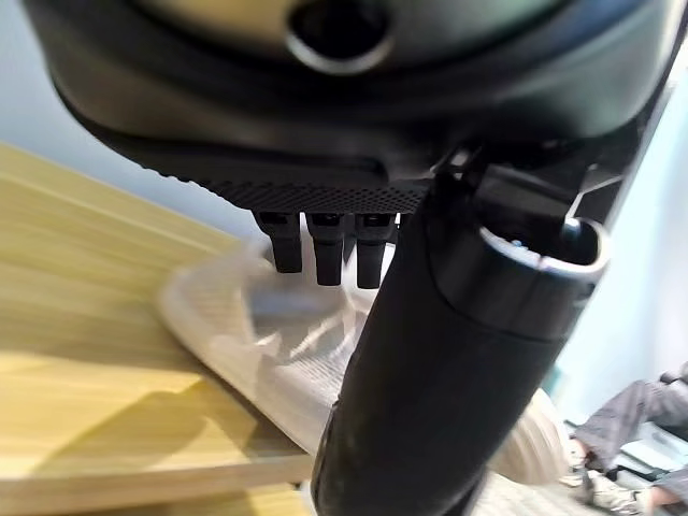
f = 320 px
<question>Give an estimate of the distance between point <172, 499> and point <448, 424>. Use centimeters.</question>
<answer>Around 12.6 centimeters.</answer>
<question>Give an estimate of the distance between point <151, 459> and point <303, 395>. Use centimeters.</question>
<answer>Around 6.2 centimeters.</answer>
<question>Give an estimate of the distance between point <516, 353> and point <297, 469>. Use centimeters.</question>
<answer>Around 14.5 centimeters.</answer>
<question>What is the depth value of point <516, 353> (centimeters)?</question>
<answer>Around 5.8 centimeters.</answer>
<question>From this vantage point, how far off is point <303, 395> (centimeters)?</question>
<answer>Around 15.1 centimeters.</answer>
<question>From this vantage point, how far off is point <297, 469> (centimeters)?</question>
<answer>Around 16.1 centimeters.</answer>
